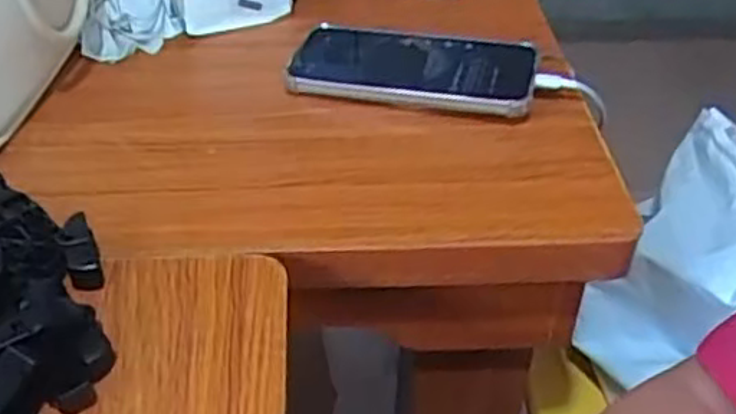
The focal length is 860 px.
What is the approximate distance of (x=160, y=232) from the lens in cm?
48.3

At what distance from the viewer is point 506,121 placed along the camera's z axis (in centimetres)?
55.6

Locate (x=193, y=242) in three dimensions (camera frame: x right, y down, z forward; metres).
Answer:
(-0.099, 0.020, 0.478)

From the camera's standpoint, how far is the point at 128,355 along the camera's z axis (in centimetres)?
41.2

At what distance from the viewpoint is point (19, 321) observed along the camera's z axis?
0.383m

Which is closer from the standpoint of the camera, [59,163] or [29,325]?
[29,325]

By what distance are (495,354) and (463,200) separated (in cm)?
13.7

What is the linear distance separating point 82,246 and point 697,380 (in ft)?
0.992

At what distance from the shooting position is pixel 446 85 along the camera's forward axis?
56.4 cm

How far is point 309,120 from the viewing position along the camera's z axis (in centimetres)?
56.9

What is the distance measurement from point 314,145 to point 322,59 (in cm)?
8.5

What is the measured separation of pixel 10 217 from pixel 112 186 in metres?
0.068

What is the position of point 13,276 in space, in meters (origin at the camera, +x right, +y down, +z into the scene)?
(-0.180, 0.035, 0.427)

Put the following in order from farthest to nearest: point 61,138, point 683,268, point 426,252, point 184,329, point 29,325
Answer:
point 683,268
point 61,138
point 426,252
point 184,329
point 29,325

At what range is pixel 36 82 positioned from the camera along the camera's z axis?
1.848 feet

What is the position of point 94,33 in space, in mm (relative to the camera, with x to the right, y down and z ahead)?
(-202, -127, 617)

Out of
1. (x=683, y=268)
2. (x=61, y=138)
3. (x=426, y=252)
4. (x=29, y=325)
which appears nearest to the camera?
(x=29, y=325)

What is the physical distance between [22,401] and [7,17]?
26.3cm

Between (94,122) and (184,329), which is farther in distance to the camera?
(94,122)

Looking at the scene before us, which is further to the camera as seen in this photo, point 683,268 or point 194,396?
point 683,268

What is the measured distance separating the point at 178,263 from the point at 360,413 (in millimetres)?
394

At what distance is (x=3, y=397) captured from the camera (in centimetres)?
35.4

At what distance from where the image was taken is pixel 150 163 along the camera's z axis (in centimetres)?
53.0
